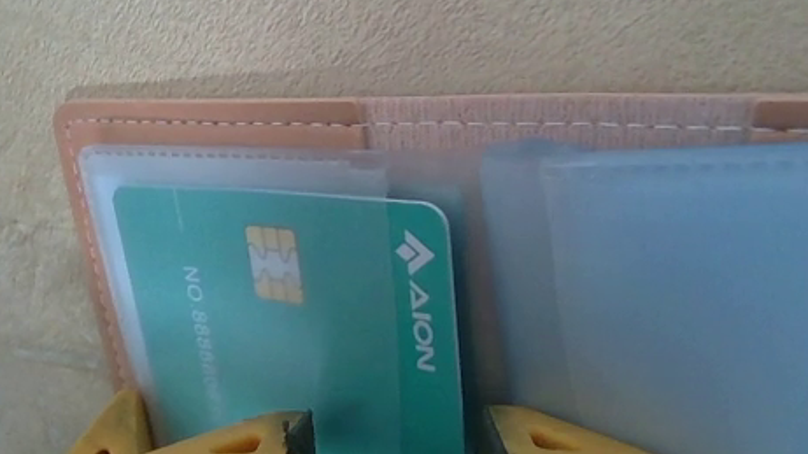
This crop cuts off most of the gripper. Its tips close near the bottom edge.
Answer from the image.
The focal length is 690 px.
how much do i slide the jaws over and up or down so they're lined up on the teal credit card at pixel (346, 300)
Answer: 7mm to the left; 20mm up
